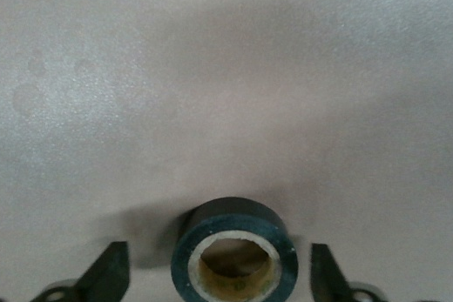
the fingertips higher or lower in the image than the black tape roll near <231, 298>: higher
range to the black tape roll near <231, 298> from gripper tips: 0.02 m
